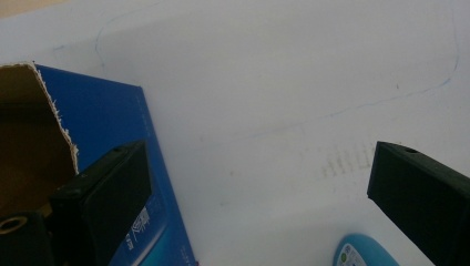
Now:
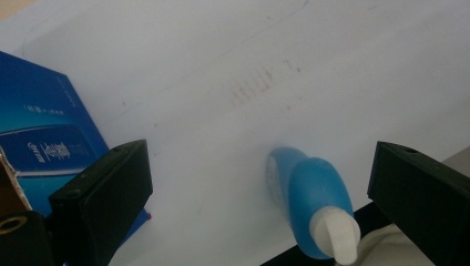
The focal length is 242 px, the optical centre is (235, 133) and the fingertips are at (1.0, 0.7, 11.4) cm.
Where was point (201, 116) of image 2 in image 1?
[284, 178]
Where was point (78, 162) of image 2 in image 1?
[154, 226]
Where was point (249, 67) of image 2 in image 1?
[355, 139]
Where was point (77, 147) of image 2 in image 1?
[153, 203]
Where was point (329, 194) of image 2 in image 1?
out of view
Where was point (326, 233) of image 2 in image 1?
out of view
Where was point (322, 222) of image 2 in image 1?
out of view
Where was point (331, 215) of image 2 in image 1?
out of view
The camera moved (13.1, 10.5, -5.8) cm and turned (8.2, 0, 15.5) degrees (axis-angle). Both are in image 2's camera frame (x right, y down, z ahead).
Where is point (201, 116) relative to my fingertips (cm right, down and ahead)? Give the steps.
Match in image 1: (284, 178)
Lens distortion: small
With the camera's turn undone = (284, 178) rotated by (-8.2, 0, -15.5) degrees = (301, 199)
Shift in x = 301 - 201 = 100 px
Pixels from centre = 301 - 235 = 66 px
Depth = (focal length × move right - pixels from centre × move ahead) / shift = (242 × 13.1 - 66 × (-5.8)) / 100 = (3170.2 - (-382.8)) / 100 = 3553 / 100 = 35.5 cm
Right of the camera = (x - centre x) × depth / focal length = (201 - 235) × 35.5 / 242 = -5.0 cm
Down from the camera = (y - centre y) × depth / focal length = (116 - 133) × 35.5 / 242 = -2.5 cm
From the fingertips = (right, down, depth) - fingertips = (-5.0, -2.5, 35.5) - (1.0, 0.7, 11.4) = (-6.0, -3.2, 24.1) cm
Between the fingers? no
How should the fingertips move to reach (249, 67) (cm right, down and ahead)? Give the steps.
Match in image 1: (355, 139)
Lens distortion: small
With the camera's turn undone = (355, 139) rotated by (-8.2, 0, -15.5) degrees = (357, 141)
Shift in x = 357 - 249 = 108 px
Pixels from centre = 357 - 235 = 122 px
Depth = (focal length × move right - pixels from centre × move ahead) / shift = (242 × 13.1 - 122 × (-5.8)) / 108 = (3170.2 - (-707.6)) / 108 = 3877.8 / 108 = 35.9 cm
Right of the camera ≈ 2.2 cm
Down from the camera ≈ -9.9 cm
From the fingertips = (right, down, depth) - fingertips = (2.2, -9.9, 35.9) - (1.0, 0.7, 11.4) = (1.2, -10.6, 24.5) cm
Between the fingers? no
